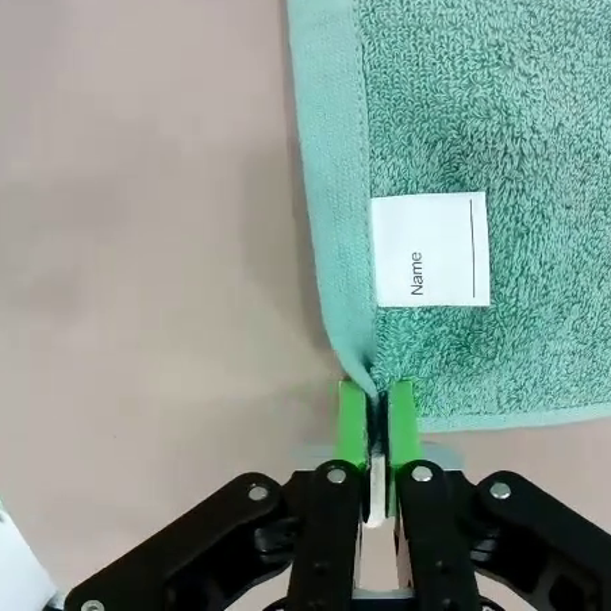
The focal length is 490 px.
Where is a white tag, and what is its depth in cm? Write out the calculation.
Location: (429, 249)
Edges: (373, 253), (488, 248)
Size in the image = sqrt((488 - 373)^2 + (253 - 248)^2) = 115 px
True size ≈ 3.3 cm
Distance from the camera = focal length * true size / size in the image = 490 * 3.3 / 115 = 14.1 cm
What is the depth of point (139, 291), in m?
0.14
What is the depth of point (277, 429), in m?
0.17
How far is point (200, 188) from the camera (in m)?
0.13
